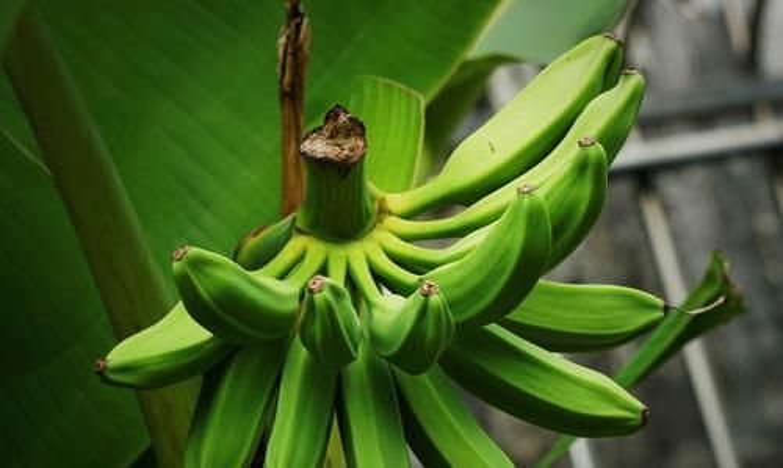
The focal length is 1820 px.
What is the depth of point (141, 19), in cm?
119.4
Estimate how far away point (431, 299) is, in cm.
87.6
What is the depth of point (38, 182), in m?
1.171
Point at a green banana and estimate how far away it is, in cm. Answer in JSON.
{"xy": [569, 149], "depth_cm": 101.6}
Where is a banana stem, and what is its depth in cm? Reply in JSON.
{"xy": [335, 180], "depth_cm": 97.1}
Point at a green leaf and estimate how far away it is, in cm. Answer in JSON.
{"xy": [390, 130], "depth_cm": 112.5}
